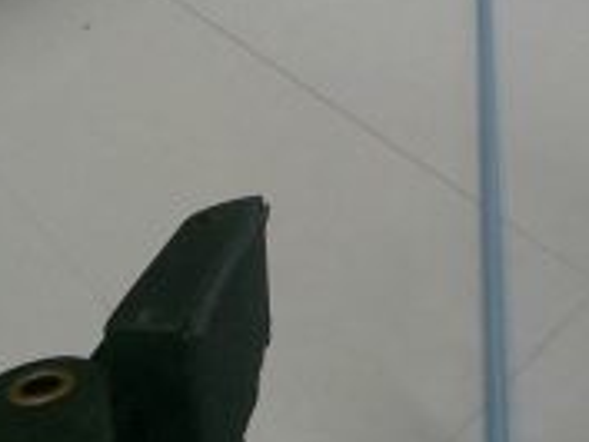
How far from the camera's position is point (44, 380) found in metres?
0.072

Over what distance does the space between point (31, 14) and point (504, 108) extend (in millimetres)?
193

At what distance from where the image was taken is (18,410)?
6.8 cm

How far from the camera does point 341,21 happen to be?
0.855ft

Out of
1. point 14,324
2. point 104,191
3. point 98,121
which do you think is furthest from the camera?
point 98,121

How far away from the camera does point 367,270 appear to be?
193 millimetres

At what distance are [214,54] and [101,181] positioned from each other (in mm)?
63

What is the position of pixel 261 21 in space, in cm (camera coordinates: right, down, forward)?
(-1.1, -7.4, 27.0)

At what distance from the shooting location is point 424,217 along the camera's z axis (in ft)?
0.654

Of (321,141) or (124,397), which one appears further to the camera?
(321,141)

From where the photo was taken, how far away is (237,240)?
92mm

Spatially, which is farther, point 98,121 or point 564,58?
point 98,121

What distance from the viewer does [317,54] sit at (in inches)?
9.93

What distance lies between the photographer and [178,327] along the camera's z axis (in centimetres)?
7.2

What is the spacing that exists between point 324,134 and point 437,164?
0.038m

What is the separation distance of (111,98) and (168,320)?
20.0 cm

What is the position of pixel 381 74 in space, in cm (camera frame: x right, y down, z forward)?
(2.9, -4.9, 23.9)

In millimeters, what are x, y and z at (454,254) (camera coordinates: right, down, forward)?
(43, 9, 190)

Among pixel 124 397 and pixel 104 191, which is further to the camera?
pixel 104 191

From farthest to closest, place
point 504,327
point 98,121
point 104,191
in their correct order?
1. point 98,121
2. point 104,191
3. point 504,327

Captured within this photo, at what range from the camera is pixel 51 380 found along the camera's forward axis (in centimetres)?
7.2
